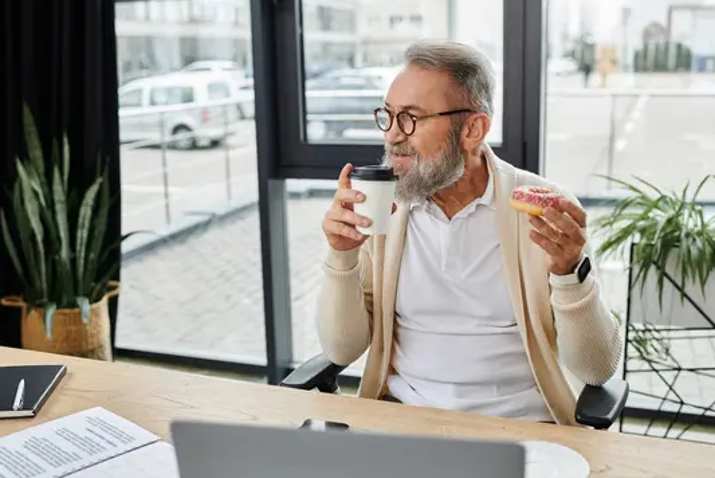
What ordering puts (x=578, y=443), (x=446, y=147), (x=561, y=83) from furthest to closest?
(x=561, y=83), (x=446, y=147), (x=578, y=443)

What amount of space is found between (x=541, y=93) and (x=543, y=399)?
1383 mm

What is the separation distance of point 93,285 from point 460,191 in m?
1.92

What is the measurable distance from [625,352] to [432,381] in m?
1.09

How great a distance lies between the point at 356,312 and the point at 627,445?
763mm

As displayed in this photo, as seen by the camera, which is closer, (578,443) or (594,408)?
(578,443)

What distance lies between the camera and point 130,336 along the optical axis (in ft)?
13.5

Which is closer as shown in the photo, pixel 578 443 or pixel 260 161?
pixel 578 443

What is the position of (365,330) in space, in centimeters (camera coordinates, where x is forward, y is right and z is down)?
(211, 2, 21)

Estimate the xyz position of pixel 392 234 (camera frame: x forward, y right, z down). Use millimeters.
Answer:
(2144, 83, -11)

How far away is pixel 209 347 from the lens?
398 cm

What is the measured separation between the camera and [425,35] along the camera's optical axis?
10.9 feet

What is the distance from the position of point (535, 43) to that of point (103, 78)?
1.70 meters

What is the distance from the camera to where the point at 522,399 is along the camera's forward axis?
6.63ft

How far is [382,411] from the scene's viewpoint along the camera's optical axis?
5.34 feet

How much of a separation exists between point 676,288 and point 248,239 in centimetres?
180

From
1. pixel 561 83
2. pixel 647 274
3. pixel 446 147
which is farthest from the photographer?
pixel 561 83

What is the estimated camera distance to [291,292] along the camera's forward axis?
375 cm

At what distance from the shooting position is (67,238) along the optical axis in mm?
3429

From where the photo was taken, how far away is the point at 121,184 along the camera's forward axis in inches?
150

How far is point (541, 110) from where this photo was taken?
3.11m

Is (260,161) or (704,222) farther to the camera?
(260,161)

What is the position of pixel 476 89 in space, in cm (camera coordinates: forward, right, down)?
(211, 28, -35)
